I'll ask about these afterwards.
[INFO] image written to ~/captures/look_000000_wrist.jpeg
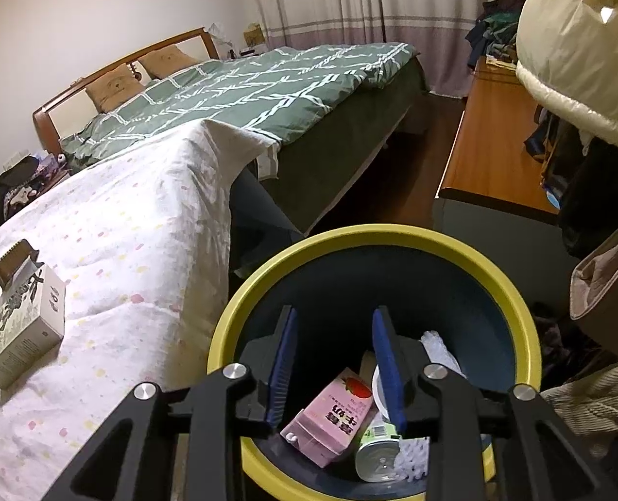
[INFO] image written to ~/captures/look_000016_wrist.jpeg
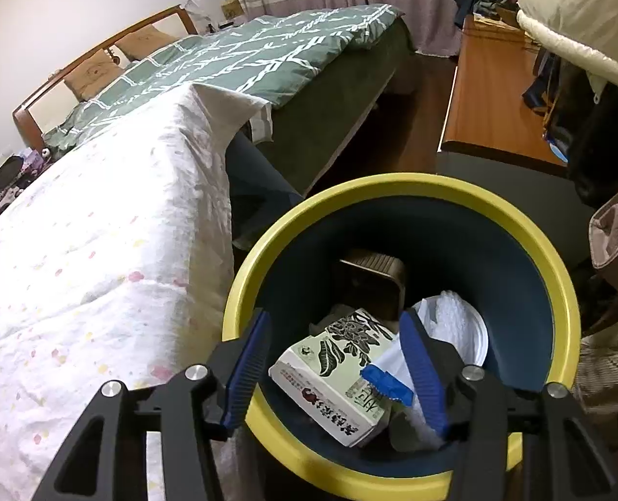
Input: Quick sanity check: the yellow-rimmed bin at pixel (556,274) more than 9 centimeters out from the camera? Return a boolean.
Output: true
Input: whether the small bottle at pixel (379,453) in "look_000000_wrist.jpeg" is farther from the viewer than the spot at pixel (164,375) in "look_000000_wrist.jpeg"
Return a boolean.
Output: true
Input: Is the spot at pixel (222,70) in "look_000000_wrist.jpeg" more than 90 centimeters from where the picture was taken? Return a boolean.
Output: true
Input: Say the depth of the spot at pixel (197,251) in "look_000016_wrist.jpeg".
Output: Around 20.1 centimeters.
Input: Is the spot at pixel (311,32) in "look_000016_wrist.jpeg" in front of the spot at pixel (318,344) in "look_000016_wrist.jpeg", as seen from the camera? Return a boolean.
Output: false
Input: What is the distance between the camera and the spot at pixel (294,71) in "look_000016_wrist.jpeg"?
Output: About 77.6 centimeters.
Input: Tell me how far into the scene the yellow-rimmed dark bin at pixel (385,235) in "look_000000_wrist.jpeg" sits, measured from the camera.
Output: Roughly 25.2 centimeters from the viewpoint.
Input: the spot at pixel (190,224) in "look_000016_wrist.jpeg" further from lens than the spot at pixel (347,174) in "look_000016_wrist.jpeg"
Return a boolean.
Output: false
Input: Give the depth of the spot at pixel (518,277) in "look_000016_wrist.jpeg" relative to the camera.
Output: Estimated at 18.7 centimeters.
